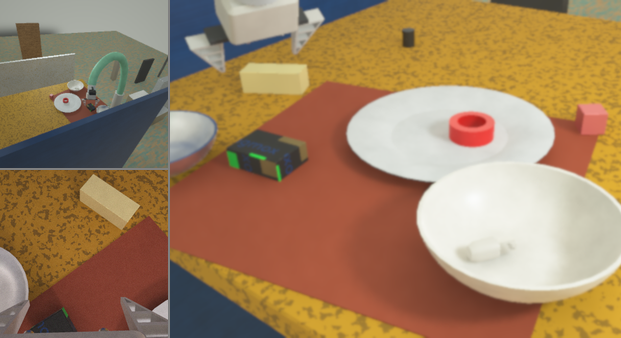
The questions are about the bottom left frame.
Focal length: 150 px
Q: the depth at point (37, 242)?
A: About 229 mm.
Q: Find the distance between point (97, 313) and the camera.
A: 209 mm.
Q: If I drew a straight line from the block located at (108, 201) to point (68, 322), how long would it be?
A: Around 172 mm, point to point.
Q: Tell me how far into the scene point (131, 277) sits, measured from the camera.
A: Approximately 220 mm.
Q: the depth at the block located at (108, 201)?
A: 212 mm, roughly.
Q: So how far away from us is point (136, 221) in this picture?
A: Point (136, 221) sits about 240 mm away.
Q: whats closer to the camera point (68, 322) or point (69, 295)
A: Point (68, 322) is closer.
